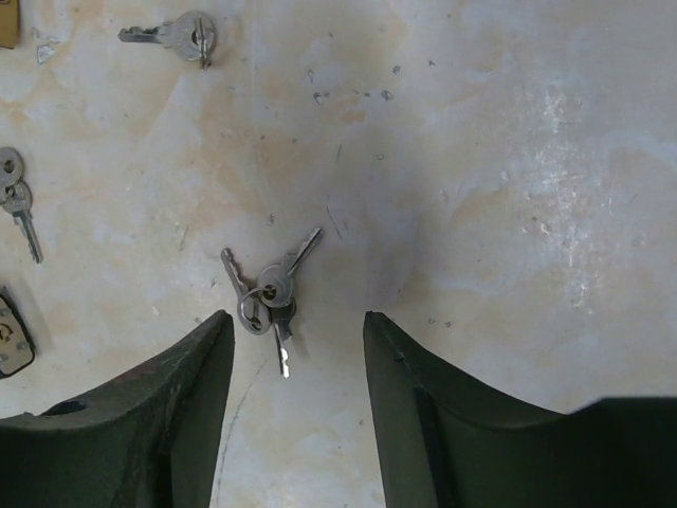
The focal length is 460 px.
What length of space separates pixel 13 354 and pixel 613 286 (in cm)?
22.2

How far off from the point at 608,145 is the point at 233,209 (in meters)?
0.116

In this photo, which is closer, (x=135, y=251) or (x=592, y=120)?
(x=592, y=120)

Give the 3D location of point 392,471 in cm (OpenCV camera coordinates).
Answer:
(1.2, 5.0, 10.4)

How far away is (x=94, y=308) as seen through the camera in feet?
0.586

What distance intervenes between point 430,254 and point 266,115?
69 mm

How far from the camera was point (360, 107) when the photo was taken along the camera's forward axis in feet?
0.464

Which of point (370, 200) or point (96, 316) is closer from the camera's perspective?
point (370, 200)

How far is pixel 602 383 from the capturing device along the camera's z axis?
149 mm

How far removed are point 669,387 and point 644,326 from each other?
0.072 ft

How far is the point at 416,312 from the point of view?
0.155m

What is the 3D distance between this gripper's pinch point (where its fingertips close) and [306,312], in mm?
14

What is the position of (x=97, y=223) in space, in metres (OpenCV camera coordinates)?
(-0.092, -0.011, 0.169)

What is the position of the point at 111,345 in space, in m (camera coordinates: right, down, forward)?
(-0.093, 0.038, 0.182)

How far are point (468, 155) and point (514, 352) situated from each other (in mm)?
66

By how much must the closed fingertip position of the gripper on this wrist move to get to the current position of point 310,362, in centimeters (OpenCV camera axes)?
(0.2, 1.8, 1.8)

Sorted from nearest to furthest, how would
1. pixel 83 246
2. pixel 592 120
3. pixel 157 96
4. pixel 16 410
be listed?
pixel 592 120 < pixel 157 96 < pixel 83 246 < pixel 16 410

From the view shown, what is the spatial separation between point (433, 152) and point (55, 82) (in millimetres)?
135

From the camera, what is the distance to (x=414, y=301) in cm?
15.4

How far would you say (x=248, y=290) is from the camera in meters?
0.163

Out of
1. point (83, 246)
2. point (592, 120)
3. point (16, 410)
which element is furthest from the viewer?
point (16, 410)

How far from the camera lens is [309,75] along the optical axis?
142 mm

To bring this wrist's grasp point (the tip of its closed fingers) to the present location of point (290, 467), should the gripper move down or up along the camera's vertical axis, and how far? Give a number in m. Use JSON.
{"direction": "down", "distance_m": 0.064}

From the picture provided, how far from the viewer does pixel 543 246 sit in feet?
0.466

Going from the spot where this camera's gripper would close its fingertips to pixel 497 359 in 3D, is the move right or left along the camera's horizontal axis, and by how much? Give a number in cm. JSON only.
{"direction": "right", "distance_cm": 6.5}

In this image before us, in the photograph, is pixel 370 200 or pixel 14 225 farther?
pixel 14 225

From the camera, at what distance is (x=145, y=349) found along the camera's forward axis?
0.589ft
